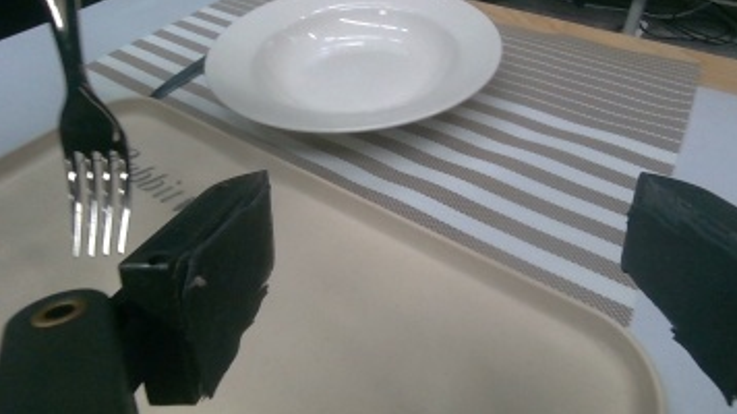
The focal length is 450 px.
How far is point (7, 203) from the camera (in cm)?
27.0
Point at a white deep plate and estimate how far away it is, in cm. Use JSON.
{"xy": [352, 56], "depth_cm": 37.1}
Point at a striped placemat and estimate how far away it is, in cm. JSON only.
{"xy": [508, 172], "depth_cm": 27.7}
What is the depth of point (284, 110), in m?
0.288
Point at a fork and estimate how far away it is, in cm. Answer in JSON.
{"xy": [92, 131], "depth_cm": 17.7}
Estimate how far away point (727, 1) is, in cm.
173.4
